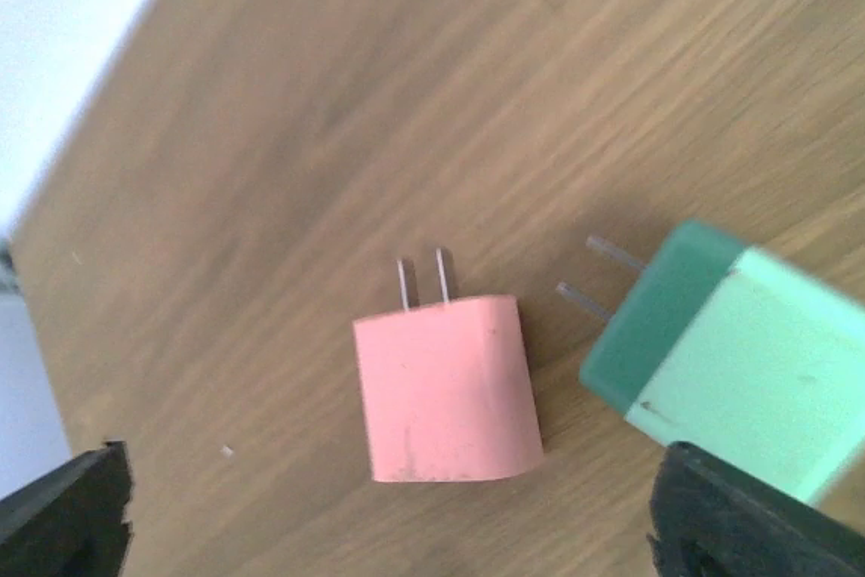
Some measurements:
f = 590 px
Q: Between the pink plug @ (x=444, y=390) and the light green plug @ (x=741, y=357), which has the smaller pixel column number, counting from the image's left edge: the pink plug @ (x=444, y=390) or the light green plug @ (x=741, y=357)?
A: the pink plug
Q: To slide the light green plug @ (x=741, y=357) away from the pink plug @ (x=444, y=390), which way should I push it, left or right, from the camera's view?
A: right
